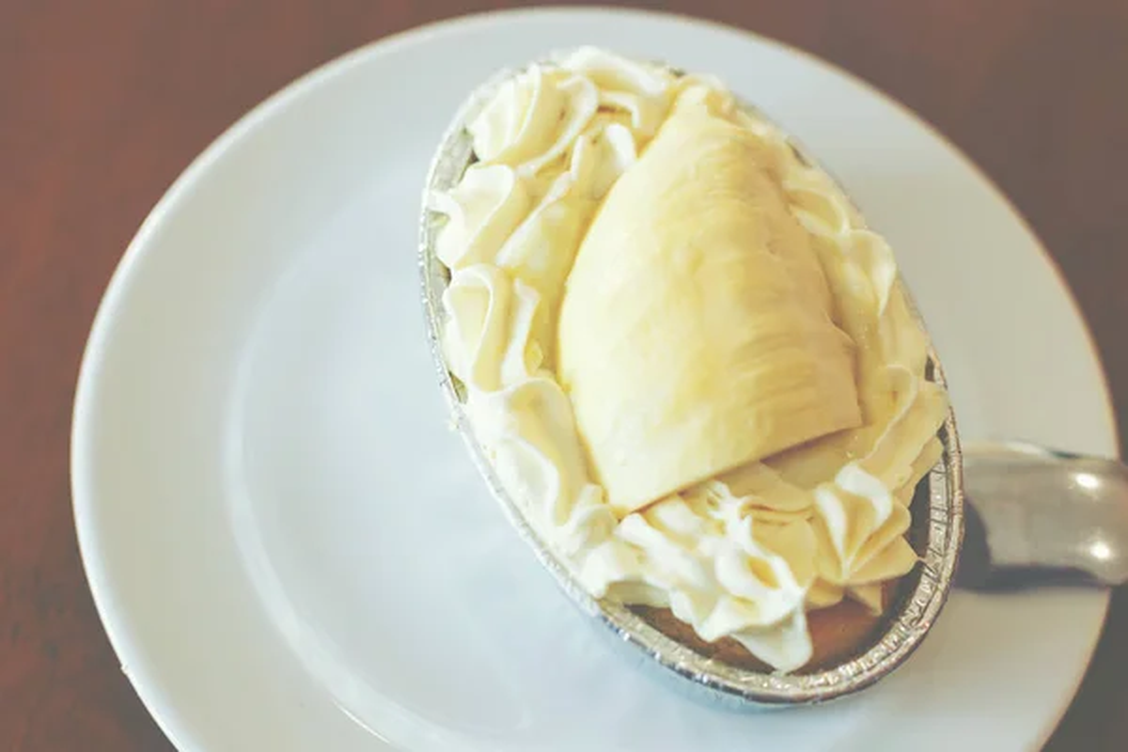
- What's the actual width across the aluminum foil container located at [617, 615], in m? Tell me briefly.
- That'd be about 0.066 meters.
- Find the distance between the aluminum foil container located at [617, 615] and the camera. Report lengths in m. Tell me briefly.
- Roughly 0.235 meters.
